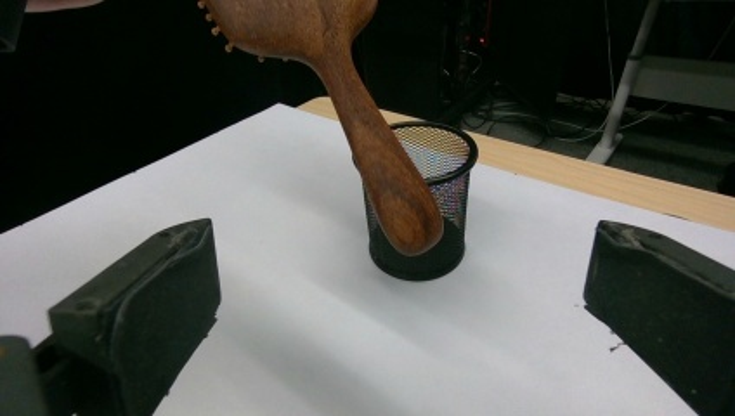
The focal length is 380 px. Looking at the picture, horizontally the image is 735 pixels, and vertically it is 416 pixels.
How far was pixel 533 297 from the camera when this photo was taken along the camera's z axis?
0.915 feet

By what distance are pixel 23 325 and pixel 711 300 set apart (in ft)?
1.367

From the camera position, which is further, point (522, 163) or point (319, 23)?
point (522, 163)

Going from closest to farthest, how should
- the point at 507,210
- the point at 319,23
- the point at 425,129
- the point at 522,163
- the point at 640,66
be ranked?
the point at 319,23 → the point at 425,129 → the point at 507,210 → the point at 522,163 → the point at 640,66

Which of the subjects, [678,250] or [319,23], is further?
[319,23]

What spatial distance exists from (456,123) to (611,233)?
1874 millimetres

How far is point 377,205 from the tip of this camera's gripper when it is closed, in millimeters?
68

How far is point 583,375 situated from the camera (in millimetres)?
230

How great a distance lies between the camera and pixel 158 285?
63mm

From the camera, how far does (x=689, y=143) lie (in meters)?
1.570

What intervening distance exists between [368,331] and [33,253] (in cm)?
34.6

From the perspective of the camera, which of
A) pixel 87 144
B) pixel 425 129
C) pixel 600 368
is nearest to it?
pixel 600 368

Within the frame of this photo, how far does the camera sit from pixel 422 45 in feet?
5.008

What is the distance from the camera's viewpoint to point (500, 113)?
193.0 cm

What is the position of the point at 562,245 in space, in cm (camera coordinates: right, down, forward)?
(16.5, 3.2, 31.7)

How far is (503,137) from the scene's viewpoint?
68.50 inches

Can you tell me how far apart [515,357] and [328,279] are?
15.0cm

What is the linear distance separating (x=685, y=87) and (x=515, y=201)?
139.5cm

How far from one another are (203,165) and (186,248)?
44.5cm

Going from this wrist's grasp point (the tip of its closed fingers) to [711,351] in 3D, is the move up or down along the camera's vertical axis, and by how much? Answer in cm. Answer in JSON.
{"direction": "down", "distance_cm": 1.8}

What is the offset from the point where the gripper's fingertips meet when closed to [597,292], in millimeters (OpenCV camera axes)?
(43, 12, -29)

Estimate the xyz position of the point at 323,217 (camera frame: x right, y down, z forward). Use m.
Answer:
(-0.043, 0.010, 0.377)

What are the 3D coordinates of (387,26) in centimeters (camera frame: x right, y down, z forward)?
(8.3, -72.2, 150.2)

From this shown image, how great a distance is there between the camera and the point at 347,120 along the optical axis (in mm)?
178

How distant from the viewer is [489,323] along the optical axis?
0.265m

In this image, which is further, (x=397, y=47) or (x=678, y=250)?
(x=397, y=47)

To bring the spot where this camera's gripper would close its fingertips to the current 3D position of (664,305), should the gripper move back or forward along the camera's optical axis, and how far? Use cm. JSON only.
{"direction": "back", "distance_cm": 4.3}
